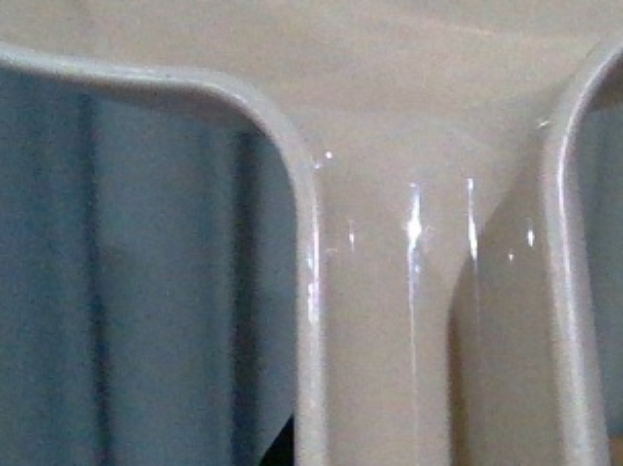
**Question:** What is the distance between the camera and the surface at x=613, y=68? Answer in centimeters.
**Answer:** 8.2 centimeters.

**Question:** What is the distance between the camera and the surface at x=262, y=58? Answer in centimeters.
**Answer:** 16.7 centimeters.

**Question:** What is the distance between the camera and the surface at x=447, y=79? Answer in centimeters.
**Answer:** 15.5 centimeters.

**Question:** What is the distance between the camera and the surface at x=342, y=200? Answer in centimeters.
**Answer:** 9.0 centimeters.

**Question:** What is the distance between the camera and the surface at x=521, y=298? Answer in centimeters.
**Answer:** 8.0 centimeters.

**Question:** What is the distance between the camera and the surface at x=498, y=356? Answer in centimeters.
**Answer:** 8.4 centimeters.

